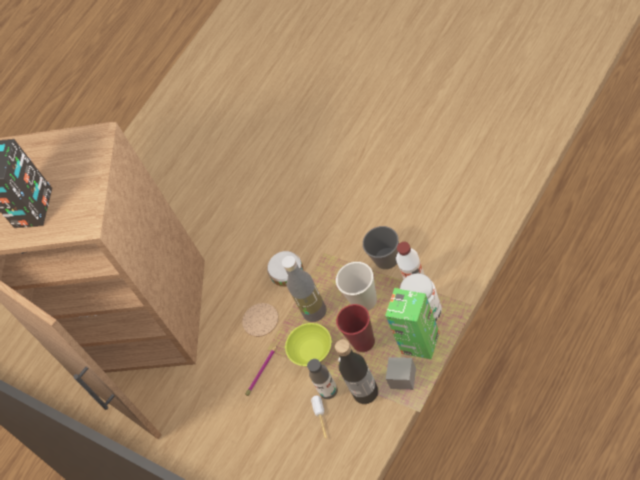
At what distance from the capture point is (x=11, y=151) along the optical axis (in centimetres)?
226.6

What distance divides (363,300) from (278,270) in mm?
249

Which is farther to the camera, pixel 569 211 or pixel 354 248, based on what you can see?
pixel 569 211

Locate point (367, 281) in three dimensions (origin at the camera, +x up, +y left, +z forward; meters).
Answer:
(-0.097, -0.111, 2.747)

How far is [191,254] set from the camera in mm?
2849

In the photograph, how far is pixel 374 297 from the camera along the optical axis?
8.947 ft

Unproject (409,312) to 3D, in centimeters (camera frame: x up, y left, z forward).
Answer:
(-15.4, -19.0, 250.7)

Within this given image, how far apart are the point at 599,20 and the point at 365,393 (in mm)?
1183

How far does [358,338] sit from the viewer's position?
2621mm

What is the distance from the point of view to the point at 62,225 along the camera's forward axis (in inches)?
93.01

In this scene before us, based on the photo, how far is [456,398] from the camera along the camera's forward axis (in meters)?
3.545

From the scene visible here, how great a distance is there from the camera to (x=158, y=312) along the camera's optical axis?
2.588 metres

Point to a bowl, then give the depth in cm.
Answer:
(308, 343), 274.0 cm

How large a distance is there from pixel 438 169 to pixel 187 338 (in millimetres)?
743

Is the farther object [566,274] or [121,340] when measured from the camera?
[566,274]

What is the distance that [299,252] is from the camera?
9.466 feet

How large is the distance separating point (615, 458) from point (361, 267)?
1.112 m

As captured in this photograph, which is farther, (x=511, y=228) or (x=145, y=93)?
(x=145, y=93)
